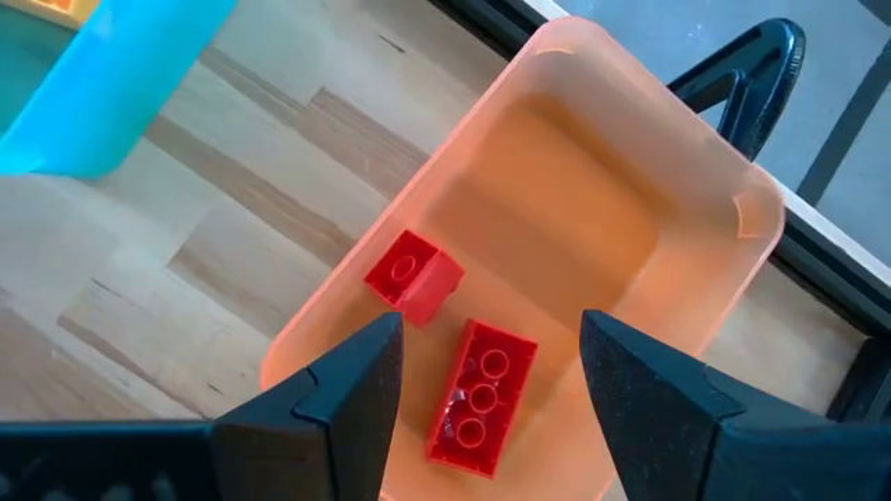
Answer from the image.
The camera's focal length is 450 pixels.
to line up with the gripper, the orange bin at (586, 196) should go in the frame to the left.
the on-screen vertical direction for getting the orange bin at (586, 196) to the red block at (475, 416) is down
